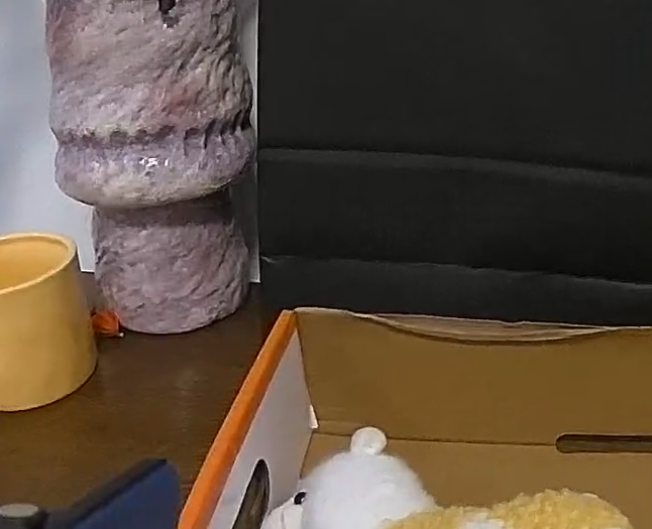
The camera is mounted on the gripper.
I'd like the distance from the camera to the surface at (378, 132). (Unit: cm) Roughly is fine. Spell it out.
Forty-one centimetres
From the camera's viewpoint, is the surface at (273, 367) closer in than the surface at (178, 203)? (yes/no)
Yes
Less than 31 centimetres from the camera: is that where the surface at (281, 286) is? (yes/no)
No
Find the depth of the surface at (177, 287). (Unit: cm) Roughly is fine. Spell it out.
Forty-nine centimetres
